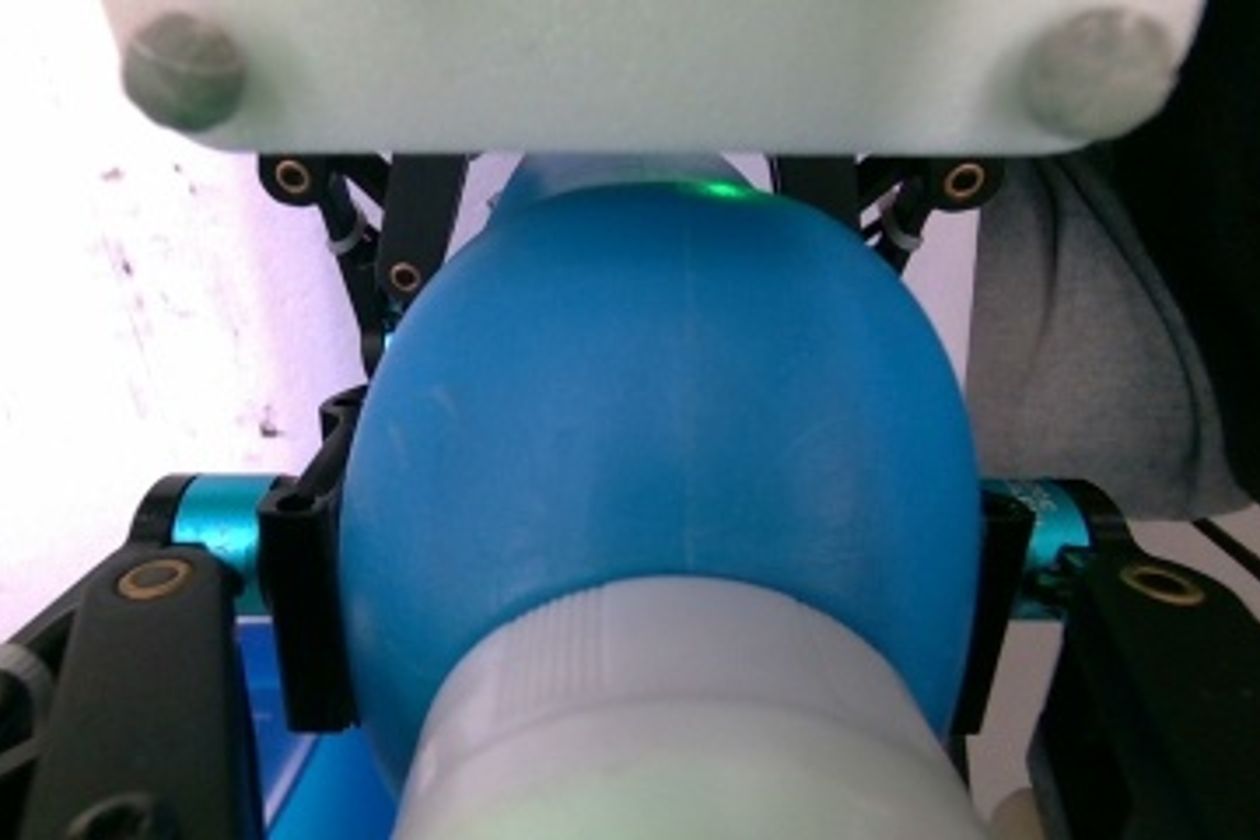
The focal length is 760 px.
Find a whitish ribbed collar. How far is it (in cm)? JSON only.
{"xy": [677, 701], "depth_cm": 5.0}
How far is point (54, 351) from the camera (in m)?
0.283
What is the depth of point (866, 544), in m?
0.065
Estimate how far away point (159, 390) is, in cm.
28.7
